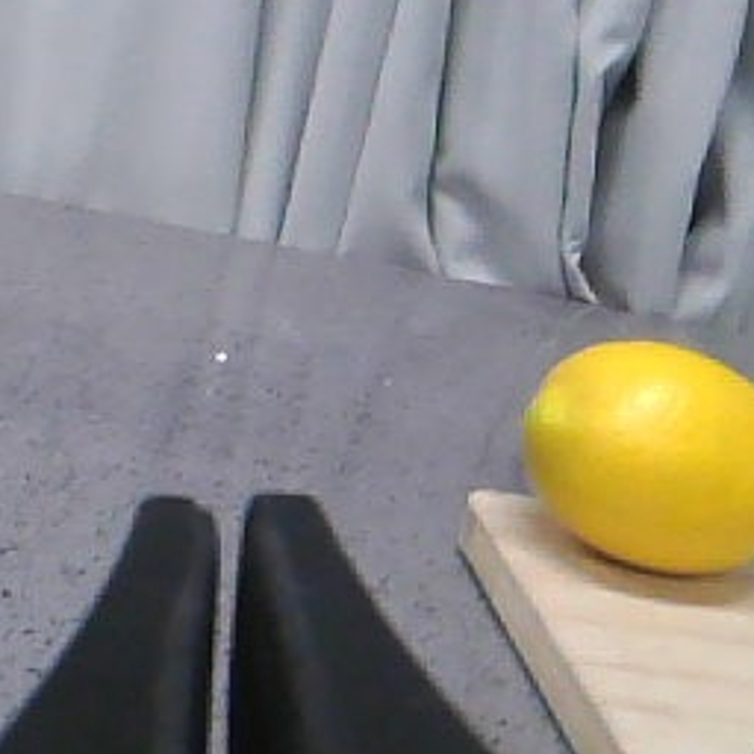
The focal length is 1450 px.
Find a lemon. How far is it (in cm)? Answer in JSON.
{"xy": [664, 457], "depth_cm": 40.0}
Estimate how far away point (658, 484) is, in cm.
40.0
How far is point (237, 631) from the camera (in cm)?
10.3
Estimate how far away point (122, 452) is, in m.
0.483
